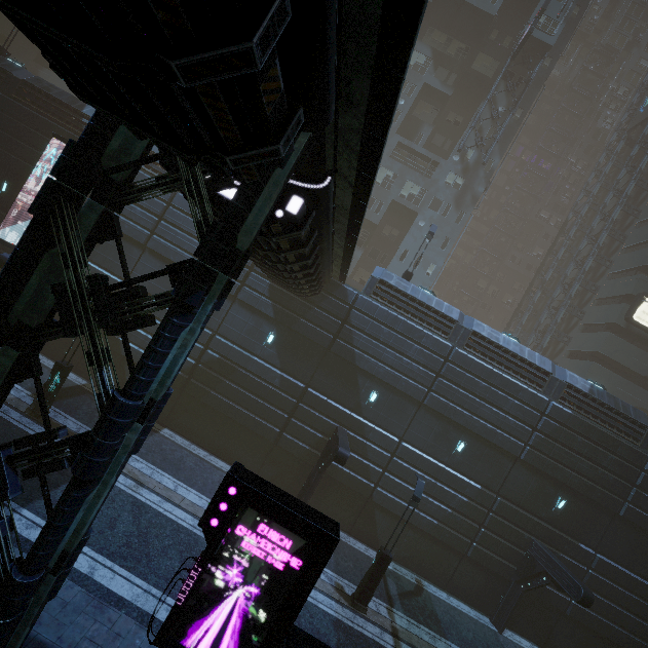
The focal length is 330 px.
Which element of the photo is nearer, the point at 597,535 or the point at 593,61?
the point at 597,535

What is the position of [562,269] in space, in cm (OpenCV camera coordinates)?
(2880, -654, 3994)

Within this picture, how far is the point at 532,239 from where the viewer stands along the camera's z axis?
186ft

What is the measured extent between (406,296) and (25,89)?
2599 cm

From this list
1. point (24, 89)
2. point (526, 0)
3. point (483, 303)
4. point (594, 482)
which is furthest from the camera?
point (483, 303)

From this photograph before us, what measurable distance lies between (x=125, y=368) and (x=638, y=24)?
3763 inches

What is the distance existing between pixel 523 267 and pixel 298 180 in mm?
60318

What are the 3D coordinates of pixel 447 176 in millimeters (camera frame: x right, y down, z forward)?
(12320, -14768, 33059)

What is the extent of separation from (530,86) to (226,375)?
40.2 meters

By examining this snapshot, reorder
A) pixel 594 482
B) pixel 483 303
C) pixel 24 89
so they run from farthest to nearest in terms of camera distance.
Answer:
pixel 483 303 → pixel 24 89 → pixel 594 482

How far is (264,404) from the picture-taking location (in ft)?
59.8

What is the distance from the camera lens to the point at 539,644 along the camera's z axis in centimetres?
1773

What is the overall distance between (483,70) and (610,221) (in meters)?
20.1

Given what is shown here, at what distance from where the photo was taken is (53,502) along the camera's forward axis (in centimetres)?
1049

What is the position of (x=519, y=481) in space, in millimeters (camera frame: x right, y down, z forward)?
(10714, 8658, 18068)

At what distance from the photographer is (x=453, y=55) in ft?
110

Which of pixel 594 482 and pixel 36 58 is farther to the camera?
pixel 36 58

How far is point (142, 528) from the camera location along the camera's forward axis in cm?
1136

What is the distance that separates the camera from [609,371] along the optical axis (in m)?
29.4

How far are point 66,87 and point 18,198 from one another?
25031 millimetres

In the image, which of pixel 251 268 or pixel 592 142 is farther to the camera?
pixel 592 142

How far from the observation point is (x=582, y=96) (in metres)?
57.3

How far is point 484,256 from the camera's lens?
57499 mm
